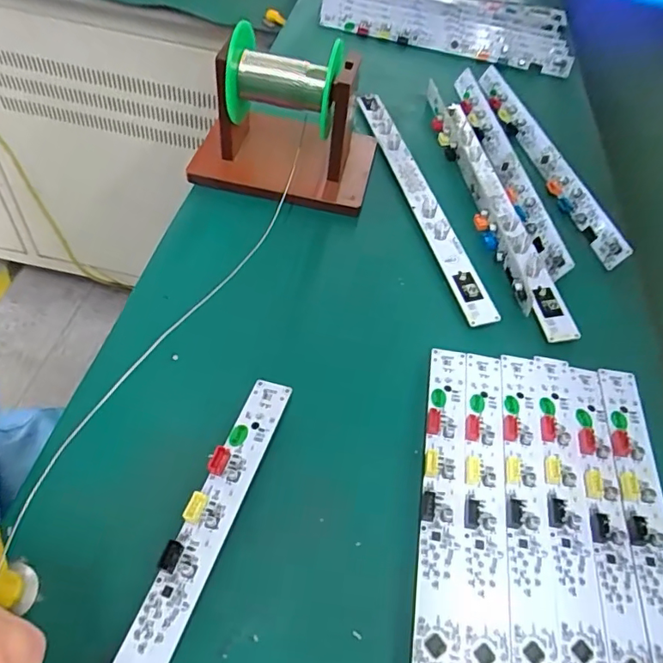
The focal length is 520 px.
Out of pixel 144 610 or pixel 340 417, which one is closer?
pixel 144 610

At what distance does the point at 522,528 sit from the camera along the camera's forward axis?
25.8cm

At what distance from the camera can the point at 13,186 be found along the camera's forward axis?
996mm

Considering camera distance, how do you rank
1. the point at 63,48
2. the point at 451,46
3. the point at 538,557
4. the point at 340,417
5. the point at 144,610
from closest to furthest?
the point at 144,610
the point at 538,557
the point at 340,417
the point at 451,46
the point at 63,48

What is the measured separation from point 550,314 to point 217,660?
28.2 cm

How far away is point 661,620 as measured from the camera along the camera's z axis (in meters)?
0.236

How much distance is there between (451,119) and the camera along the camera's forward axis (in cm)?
49.6

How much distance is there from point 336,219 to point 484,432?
0.675 ft

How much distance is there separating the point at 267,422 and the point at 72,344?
3.616 ft

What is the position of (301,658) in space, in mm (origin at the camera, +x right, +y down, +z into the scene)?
(-13, 141, 227)

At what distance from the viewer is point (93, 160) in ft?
3.119

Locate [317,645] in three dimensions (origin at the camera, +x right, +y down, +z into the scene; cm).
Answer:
(-0.6, 13.8, 23.0)

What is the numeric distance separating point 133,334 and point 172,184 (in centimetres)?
72.2

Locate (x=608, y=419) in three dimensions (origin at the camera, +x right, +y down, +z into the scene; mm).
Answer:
(160, 51, 303)

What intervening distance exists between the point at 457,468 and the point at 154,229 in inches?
37.10

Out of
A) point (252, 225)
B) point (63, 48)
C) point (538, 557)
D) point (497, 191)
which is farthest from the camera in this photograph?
point (63, 48)

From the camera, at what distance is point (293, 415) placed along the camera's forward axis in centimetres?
29.7

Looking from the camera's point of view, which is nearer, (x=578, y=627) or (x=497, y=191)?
(x=578, y=627)

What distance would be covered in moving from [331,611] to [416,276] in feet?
0.748

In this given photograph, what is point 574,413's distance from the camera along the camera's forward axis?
0.305 meters

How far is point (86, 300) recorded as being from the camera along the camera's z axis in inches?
50.49

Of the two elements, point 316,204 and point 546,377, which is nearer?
point 546,377

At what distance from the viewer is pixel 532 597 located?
241 mm
